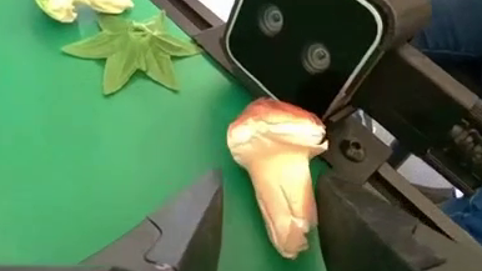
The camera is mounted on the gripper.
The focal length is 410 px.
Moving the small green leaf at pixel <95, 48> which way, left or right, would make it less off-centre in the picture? right
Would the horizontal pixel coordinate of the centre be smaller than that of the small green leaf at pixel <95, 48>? no
